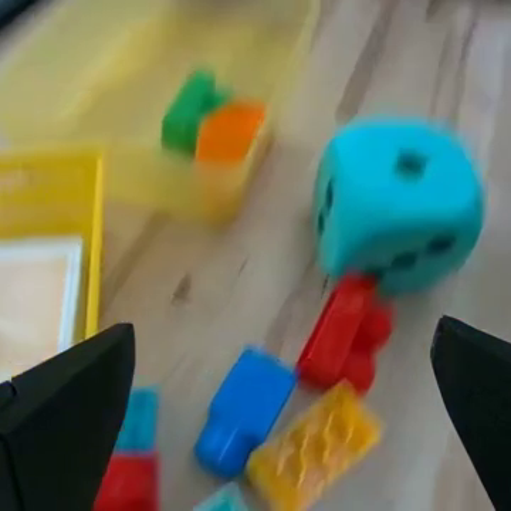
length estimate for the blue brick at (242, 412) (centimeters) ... 6.4
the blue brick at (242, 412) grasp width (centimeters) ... 3.2
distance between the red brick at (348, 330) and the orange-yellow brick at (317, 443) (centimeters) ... 6.2
